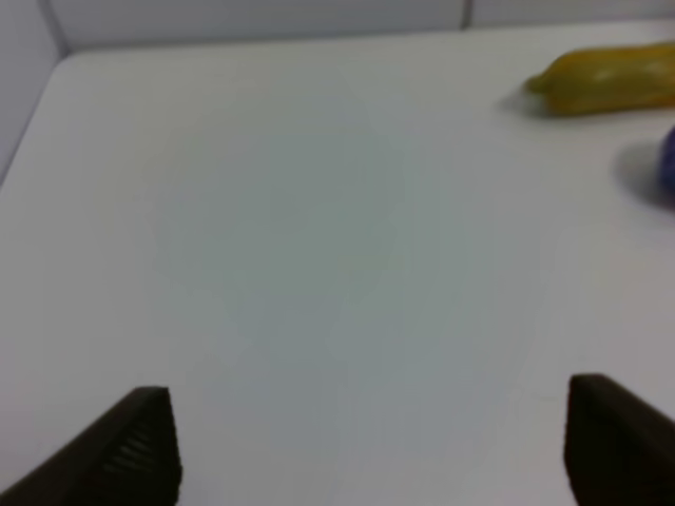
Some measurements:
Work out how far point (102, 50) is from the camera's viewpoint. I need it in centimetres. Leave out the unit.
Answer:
59.1
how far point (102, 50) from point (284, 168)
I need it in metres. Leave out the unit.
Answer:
0.248
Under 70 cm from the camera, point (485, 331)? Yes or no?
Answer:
Yes
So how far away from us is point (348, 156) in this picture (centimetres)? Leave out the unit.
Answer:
46.9
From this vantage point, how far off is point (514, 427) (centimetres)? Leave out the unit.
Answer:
32.2
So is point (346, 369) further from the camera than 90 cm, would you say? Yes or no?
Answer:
No
